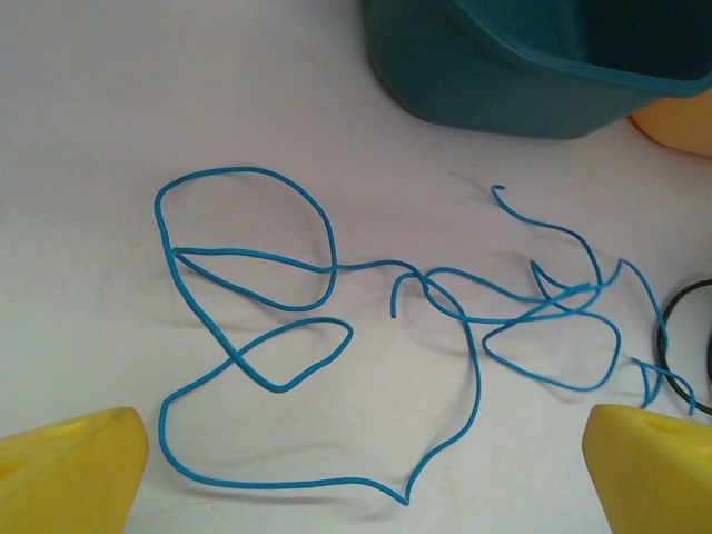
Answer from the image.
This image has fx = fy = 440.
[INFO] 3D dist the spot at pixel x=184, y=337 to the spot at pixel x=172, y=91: 9.0 centimeters
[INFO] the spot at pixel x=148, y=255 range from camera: 14.4 centimeters
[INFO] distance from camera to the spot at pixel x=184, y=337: 14.2 centimeters
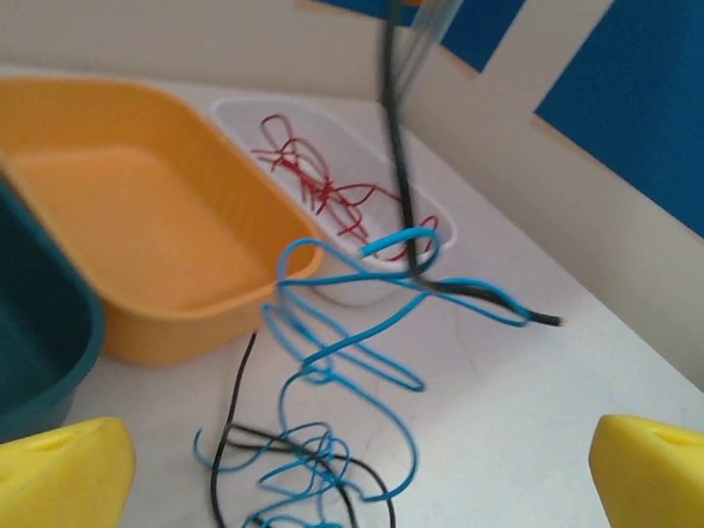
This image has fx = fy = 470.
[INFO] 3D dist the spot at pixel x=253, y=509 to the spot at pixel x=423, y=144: 63.9 centimeters
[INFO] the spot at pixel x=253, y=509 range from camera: 25.2 centimeters
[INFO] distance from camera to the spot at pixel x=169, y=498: 23.8 centimeters
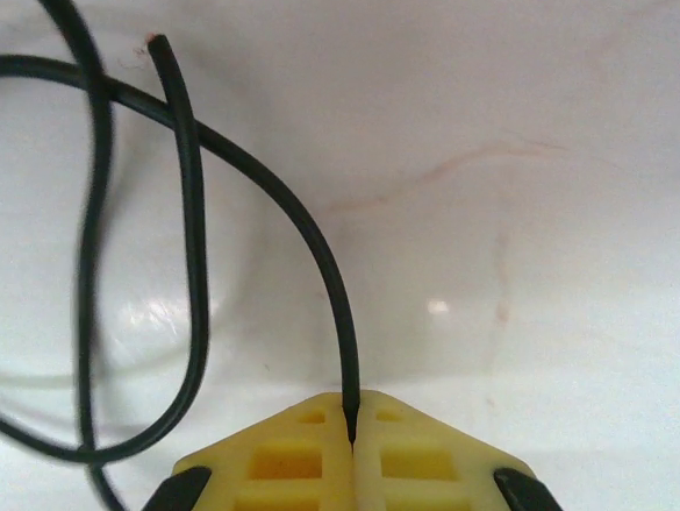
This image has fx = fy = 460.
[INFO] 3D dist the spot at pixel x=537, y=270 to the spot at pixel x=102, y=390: 9.8 centimeters
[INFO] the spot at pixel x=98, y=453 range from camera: 10.7 centimeters
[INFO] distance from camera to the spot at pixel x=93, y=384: 10.3 centimeters
